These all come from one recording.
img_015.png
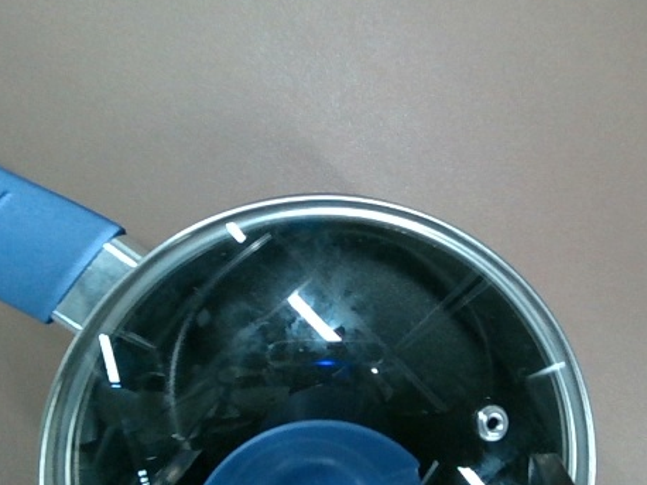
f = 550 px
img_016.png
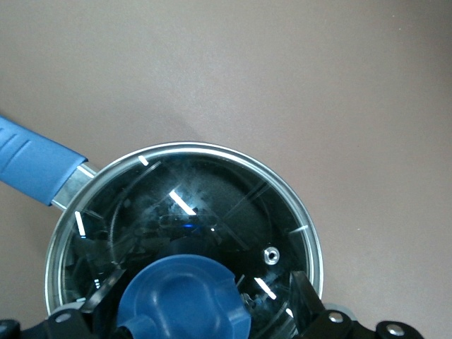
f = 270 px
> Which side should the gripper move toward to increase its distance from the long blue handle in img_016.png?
right
